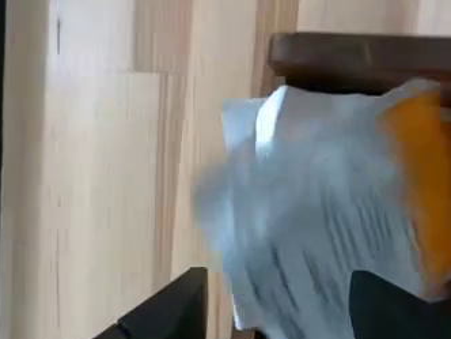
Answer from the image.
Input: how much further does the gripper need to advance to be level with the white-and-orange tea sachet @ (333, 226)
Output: Along where the gripper points, the separation between its tips and the white-and-orange tea sachet @ (333, 226) is 0.6 cm.
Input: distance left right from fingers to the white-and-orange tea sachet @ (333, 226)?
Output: Relative to the jaws, the side-to-side position of the white-and-orange tea sachet @ (333, 226) is 1.1 cm to the right.
